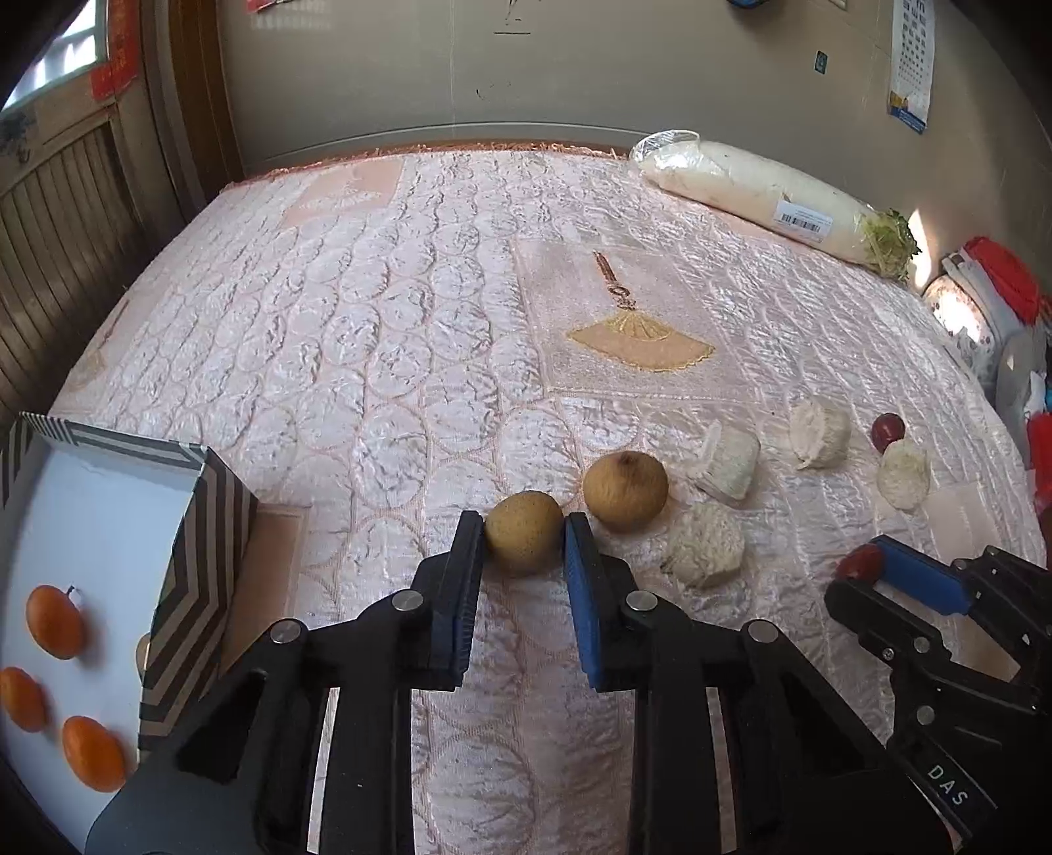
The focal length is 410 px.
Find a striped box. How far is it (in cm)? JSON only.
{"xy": [198, 560], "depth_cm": 8.9}
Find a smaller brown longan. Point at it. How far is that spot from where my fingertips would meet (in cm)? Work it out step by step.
Where the fingertips would meet: pixel (520, 536), depth: about 13.1 cm
Smaller brown longan: pixel (525, 531), depth: about 11.2 cm
Forward = object depth - fingertip depth = 11.2 - 13.1 = -1.9 cm
Right of the fingertips: about 0.1 cm
Down from the fingertips: about -0.6 cm
Distance = sqrt(forward^2 + right^2 + down^2) = sqrt((-1.9)^2 + 0.1^2 + (-0.6)^2) = 2.0 cm
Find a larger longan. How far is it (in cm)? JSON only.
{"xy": [625, 481], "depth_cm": 12.2}
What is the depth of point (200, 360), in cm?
17.2
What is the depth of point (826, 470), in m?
0.150
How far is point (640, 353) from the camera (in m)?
0.184
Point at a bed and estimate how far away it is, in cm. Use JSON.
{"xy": [408, 342], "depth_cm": 18.0}
